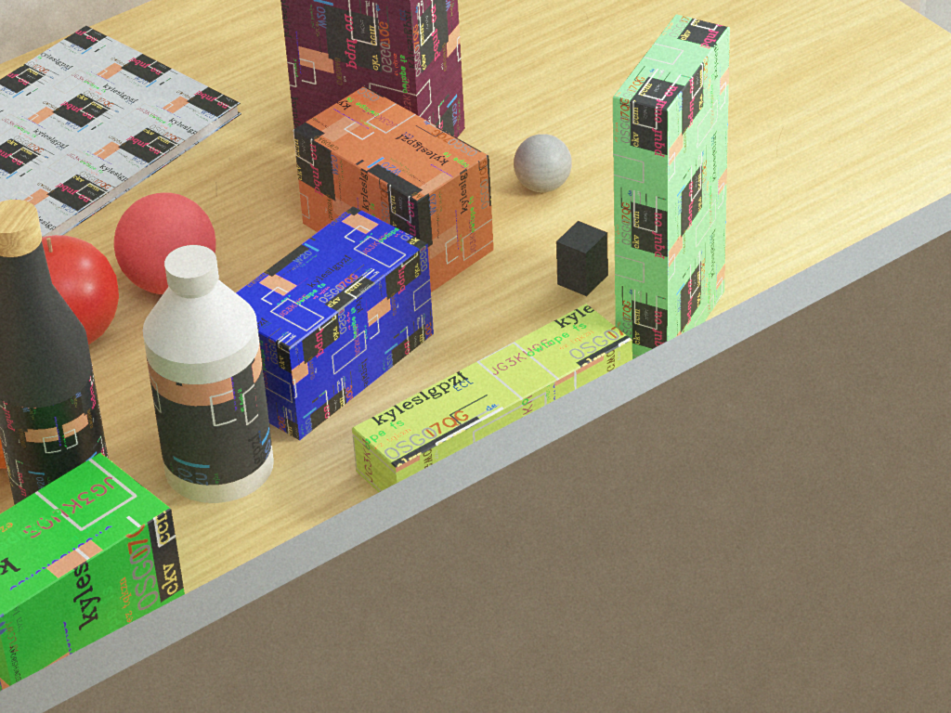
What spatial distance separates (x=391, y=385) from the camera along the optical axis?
5.894ft

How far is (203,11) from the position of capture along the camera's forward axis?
212.2cm

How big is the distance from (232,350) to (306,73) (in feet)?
1.13

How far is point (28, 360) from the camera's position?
5.260ft

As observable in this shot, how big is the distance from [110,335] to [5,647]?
0.33 metres

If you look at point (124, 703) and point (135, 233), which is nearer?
point (124, 703)

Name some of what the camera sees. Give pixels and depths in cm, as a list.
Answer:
- box (671, 184): 169.4 cm

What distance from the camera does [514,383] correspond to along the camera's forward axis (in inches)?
68.35

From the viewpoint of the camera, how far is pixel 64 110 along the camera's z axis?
2017 mm

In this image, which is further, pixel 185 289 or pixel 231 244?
pixel 231 244

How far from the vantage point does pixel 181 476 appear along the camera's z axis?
1.72m

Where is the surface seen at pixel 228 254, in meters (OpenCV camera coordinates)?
(-0.165, -0.068, 1.903)

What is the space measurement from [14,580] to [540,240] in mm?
486

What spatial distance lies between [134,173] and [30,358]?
378mm

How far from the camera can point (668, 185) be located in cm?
168.8

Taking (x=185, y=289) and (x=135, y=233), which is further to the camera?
(x=135, y=233)

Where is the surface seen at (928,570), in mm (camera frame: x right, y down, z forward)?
(230, 109, 1440)

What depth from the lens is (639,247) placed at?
68.10 inches
